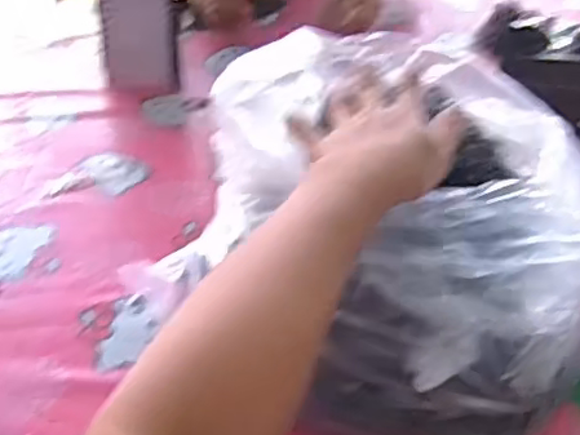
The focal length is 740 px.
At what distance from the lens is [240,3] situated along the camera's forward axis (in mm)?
1078

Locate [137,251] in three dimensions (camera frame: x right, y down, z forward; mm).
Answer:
(-147, 32, 702)

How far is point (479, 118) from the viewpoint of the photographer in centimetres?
64.8

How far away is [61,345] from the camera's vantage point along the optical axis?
60.5 cm

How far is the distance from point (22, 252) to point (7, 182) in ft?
0.439

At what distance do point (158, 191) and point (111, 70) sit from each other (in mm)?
239

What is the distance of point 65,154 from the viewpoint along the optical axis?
83.7cm

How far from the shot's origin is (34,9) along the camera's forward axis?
1.720 metres

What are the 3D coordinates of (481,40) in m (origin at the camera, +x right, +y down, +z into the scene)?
(0.270, -0.253, 1.076)

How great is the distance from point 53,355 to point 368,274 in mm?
289

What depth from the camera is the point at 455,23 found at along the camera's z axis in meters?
1.124

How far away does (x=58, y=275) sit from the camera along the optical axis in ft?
2.187

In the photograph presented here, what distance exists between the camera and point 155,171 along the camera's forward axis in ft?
2.641

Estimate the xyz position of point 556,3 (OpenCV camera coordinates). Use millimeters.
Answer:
(419, -340, 1199)

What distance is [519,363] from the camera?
45.8cm

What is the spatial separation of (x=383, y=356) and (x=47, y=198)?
452 millimetres
